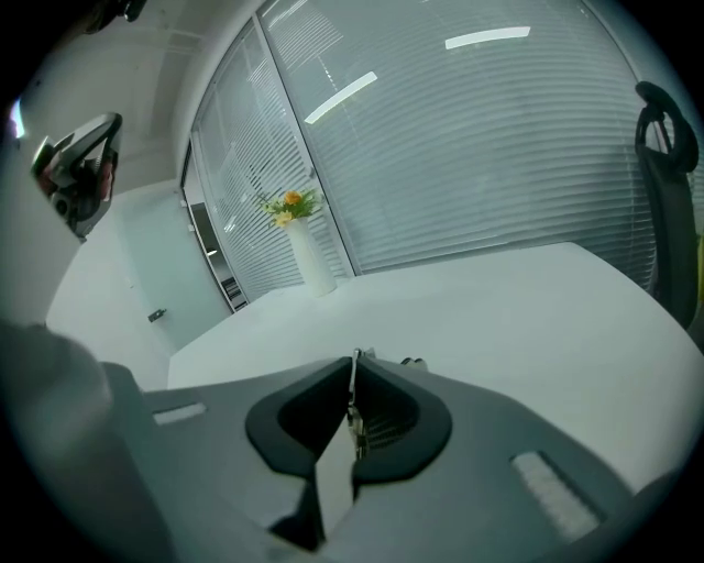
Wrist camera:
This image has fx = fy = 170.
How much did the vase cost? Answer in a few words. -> Can't tell from the photo.
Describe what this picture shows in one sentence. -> A fisheye view from behind a gripper shows a white table with a white vase of yellow and orange flowers on it, in front of large windows with closed blinds.
Please determine how far apart point (354, 148) and the vase at (300, 235) are. Measure in cm. Digits only. -> 30.1
Distance from camera: which is greater, point (249, 136) or point (413, 315)? -> point (249, 136)
From this vantage point, how far off is the vase at (300, 235) in cm? Digits only. -> 46.7
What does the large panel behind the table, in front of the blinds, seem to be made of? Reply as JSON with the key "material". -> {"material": "glass"}
